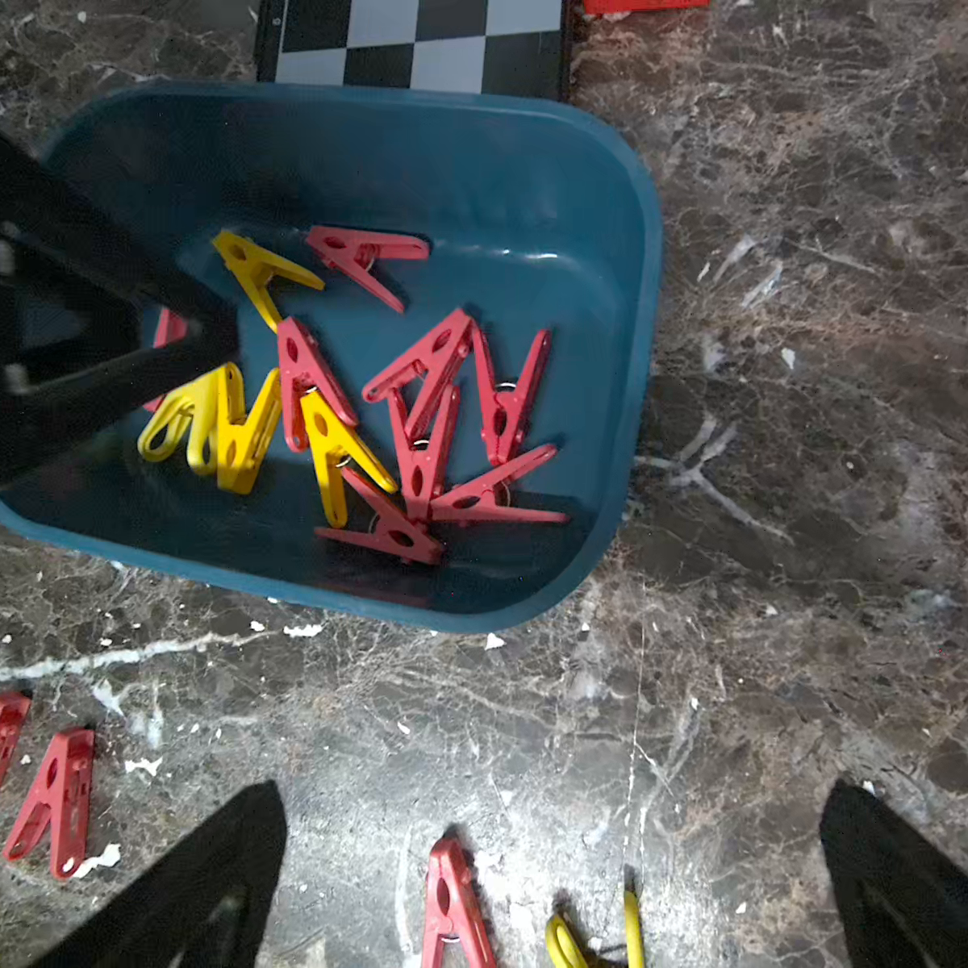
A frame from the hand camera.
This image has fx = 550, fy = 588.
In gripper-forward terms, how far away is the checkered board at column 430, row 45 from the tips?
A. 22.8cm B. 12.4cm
A. 22.8cm

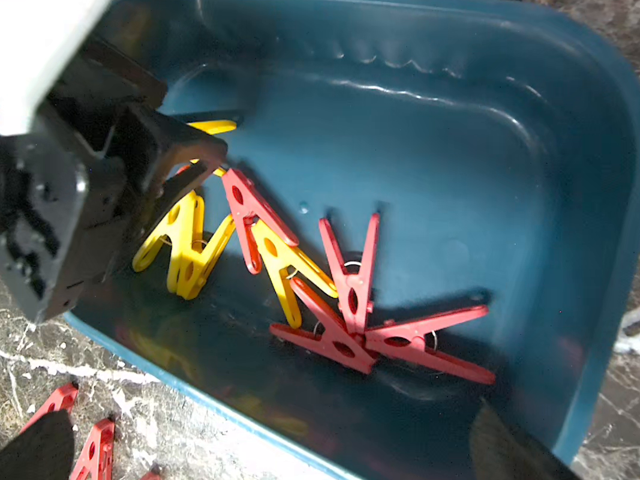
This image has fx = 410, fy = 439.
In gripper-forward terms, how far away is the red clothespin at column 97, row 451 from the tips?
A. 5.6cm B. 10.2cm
B. 10.2cm

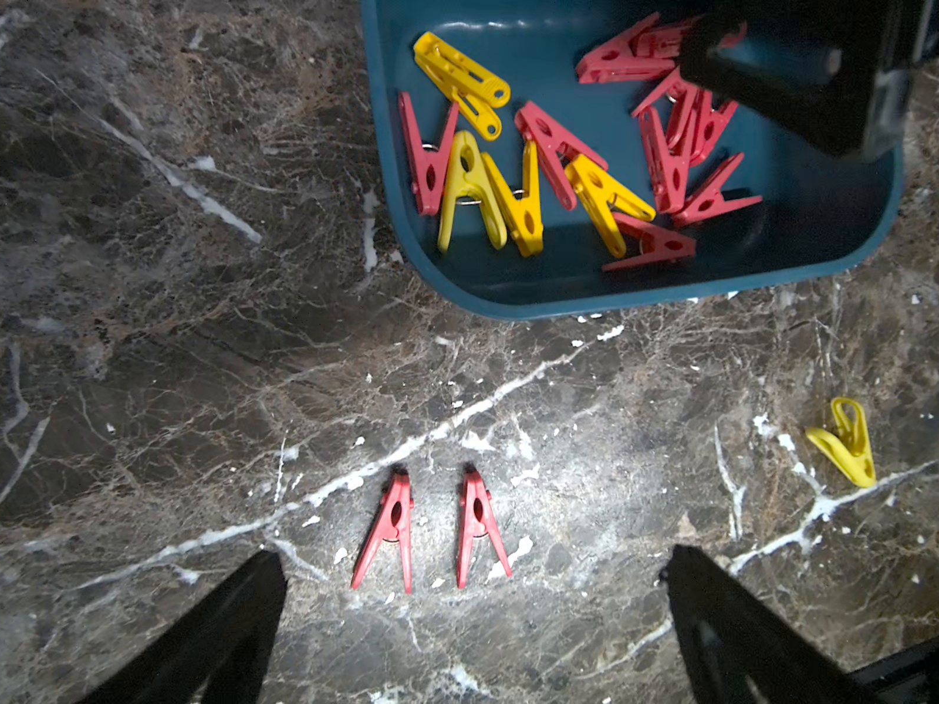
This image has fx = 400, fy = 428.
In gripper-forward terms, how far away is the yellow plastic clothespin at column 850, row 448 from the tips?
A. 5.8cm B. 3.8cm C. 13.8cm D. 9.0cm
C. 13.8cm

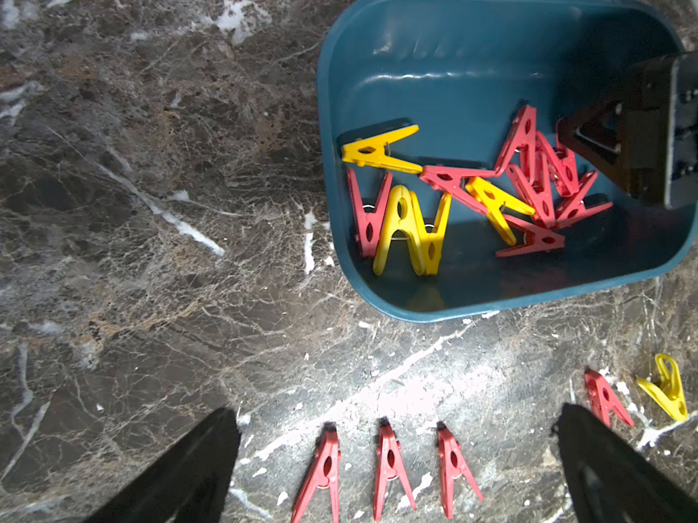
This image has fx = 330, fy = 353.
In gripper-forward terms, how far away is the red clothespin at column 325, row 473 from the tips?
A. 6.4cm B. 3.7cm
A. 6.4cm

